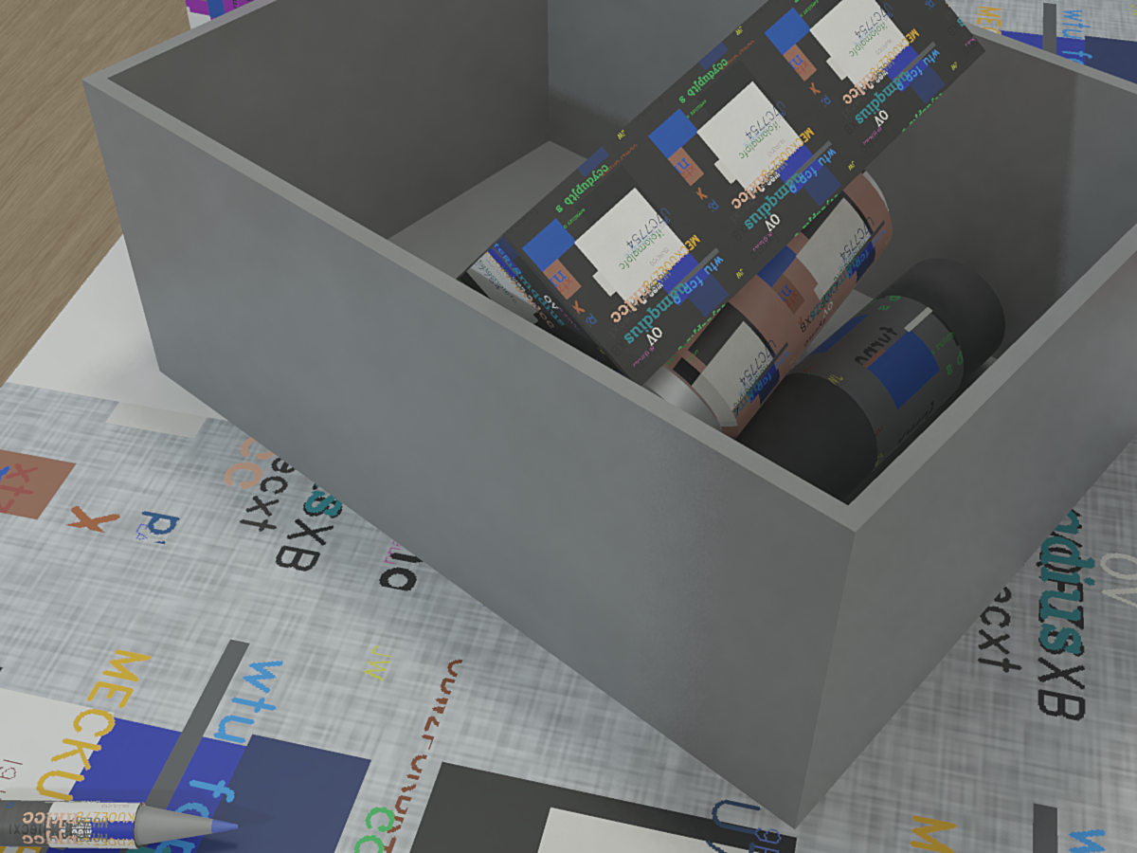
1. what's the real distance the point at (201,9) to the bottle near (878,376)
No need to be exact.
About 39 cm.
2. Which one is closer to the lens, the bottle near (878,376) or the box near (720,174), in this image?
the box
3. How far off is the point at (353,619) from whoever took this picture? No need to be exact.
It's about 62 cm away.
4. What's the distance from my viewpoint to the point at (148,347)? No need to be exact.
Its depth is about 75 cm.
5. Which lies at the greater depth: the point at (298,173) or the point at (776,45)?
Probably the point at (298,173).
